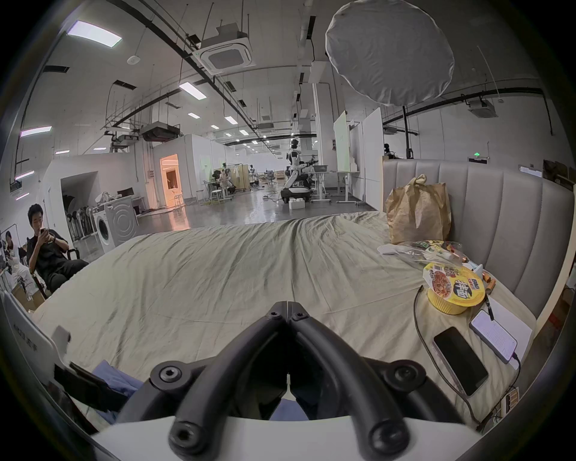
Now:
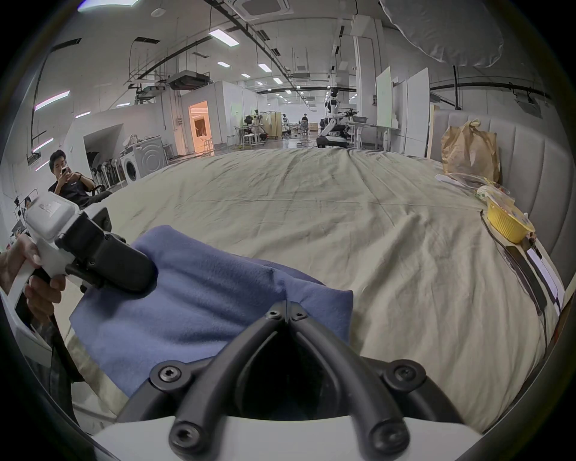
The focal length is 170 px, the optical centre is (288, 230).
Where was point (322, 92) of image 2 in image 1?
[286, 140]
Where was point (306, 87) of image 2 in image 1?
[271, 136]
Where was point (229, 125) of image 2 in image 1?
[198, 180]
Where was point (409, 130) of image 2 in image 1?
[367, 171]
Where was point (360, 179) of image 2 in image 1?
[291, 281]
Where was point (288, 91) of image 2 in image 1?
[254, 141]
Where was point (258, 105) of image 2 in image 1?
[227, 157]
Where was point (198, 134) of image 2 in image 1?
[170, 186]
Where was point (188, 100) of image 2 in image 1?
[160, 152]
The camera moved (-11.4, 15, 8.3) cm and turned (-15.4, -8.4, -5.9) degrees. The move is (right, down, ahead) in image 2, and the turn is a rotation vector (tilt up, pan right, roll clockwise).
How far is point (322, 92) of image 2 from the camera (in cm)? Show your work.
In image 1: (286, 140)
Lens distortion: too large to triangulate
Estimated depth ≈ 516.9 cm
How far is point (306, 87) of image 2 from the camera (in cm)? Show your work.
In image 1: (271, 136)
Lens distortion: too large to triangulate
Estimated depth ≈ 518.3 cm
